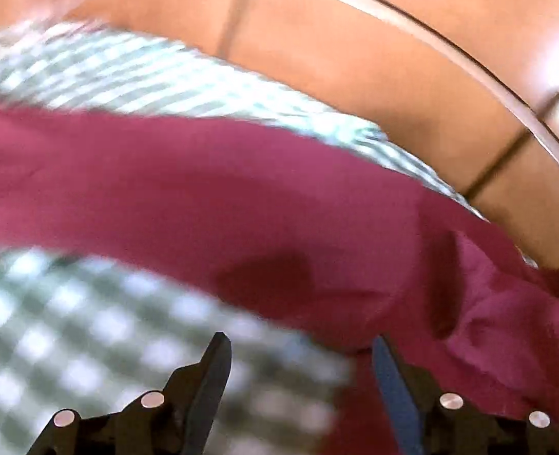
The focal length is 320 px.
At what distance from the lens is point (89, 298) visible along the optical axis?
0.144 meters

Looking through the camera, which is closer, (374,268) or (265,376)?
(265,376)

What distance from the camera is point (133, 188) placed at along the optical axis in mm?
184

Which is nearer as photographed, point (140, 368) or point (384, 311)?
point (140, 368)

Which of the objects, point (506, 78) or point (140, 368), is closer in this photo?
point (140, 368)

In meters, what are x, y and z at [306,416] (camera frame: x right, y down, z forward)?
(0.013, 0.100, 0.147)

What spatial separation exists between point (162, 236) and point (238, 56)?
34.5cm

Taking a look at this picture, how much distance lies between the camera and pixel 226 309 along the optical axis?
17.1 centimetres

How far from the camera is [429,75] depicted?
1.119ft

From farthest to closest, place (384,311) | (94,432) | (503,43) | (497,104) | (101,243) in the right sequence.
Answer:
(497,104) → (503,43) → (384,311) → (101,243) → (94,432)

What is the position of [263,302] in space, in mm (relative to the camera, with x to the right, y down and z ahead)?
(-9, 43, 178)

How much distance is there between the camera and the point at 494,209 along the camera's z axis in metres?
0.413

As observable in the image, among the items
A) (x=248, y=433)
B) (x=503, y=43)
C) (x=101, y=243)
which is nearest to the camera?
(x=248, y=433)

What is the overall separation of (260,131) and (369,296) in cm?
14.7

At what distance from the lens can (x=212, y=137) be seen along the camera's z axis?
22.5cm

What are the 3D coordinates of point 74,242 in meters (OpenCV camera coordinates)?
(-0.117, 0.006, 0.152)

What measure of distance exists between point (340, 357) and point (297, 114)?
255 millimetres

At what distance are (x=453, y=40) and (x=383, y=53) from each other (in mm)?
95

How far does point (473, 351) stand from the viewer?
18.2 centimetres

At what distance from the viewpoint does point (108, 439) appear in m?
0.059

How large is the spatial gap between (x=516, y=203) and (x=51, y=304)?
21.97 inches

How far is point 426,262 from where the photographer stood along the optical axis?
217 mm

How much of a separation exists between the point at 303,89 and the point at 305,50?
5.9cm
